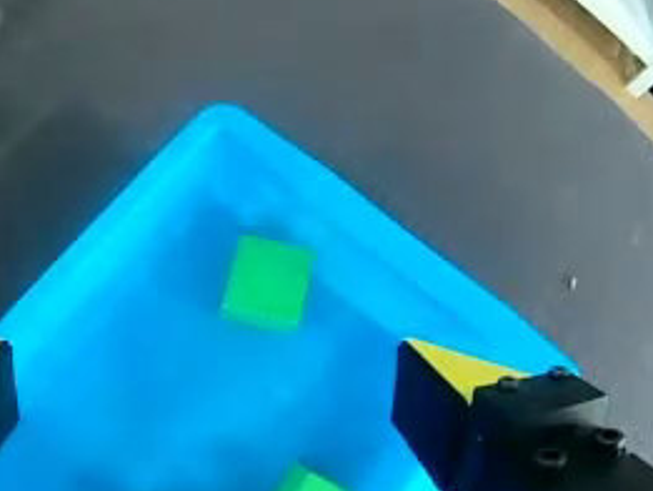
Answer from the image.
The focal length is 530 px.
Question: Estimate the depth separation of pixel (376, 464) relative to pixel (489, 427). I need it in centimeters. Tell me briefly.
Answer: Looks like 14 cm.

Question: What's the straight distance from pixel (441, 329) over to pixel (609, 139), in centimeters? Tell me briefly.
Answer: 19 cm or so.

Question: Tell me how far into the scene pixel (116, 331) sits, measured from the camera. I need it in centimeters. Tell me briefly.
Answer: I'd estimate 21 cm.

